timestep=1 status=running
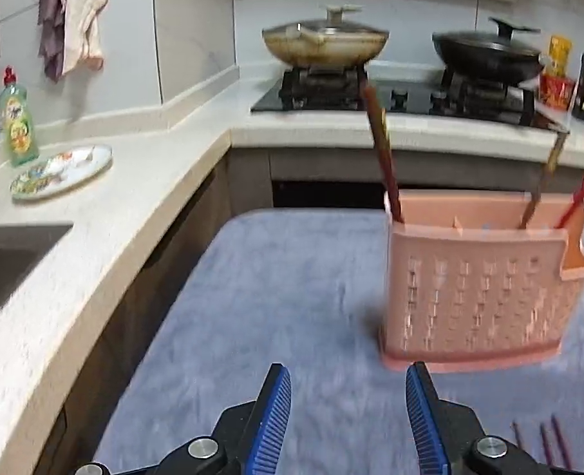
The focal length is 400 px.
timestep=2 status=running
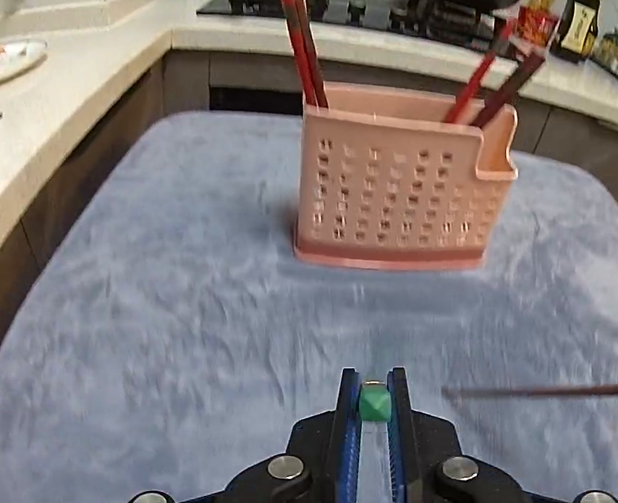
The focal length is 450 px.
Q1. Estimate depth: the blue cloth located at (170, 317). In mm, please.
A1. 343 millimetres

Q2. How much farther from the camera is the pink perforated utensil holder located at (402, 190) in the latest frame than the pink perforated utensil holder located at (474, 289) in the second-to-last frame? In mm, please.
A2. 74 millimetres

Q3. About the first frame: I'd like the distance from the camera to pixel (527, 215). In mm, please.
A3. 294 millimetres

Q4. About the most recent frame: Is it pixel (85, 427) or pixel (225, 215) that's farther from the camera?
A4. pixel (225, 215)

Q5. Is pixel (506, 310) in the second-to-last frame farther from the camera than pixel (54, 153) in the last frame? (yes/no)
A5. no

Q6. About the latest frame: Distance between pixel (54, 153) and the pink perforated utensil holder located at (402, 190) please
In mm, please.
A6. 366 millimetres

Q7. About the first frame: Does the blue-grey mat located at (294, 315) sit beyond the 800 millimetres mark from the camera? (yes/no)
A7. no

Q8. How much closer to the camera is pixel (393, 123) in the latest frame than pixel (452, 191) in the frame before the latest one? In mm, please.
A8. 486 millimetres

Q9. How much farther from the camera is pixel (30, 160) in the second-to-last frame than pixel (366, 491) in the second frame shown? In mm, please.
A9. 498 millimetres

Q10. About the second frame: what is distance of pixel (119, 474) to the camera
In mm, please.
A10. 243 millimetres

